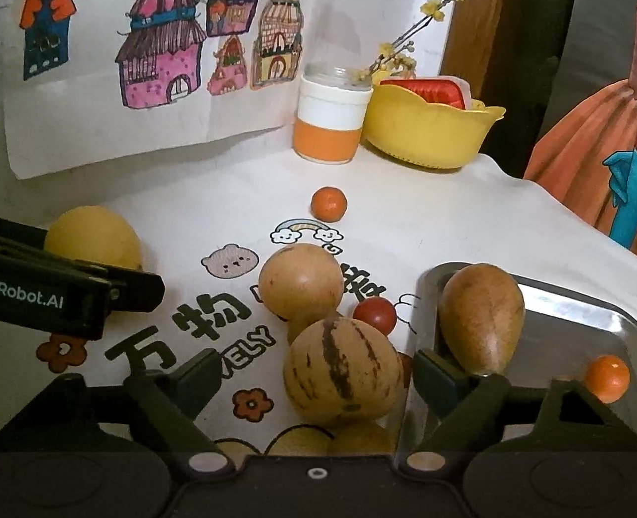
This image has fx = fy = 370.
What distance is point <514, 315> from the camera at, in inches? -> 7.1
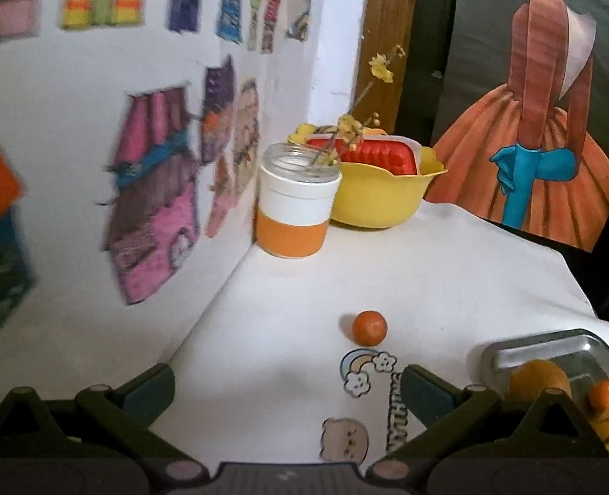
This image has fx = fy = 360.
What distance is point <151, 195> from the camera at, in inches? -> 6.6
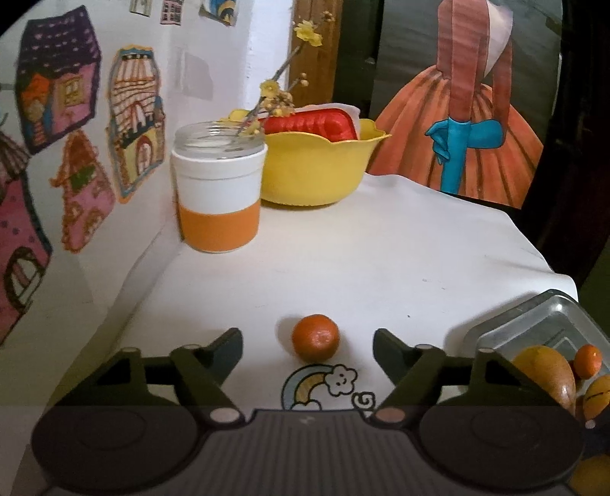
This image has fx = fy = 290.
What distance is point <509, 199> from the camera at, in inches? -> 28.9
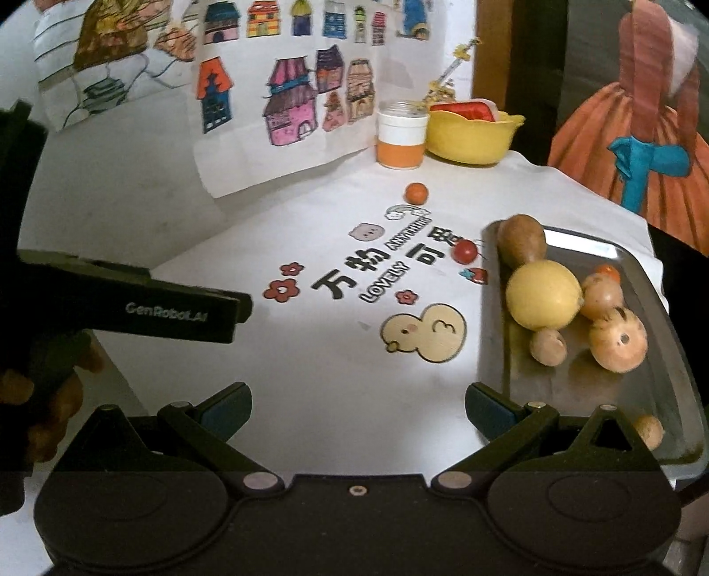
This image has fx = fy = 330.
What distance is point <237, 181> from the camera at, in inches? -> 13.0
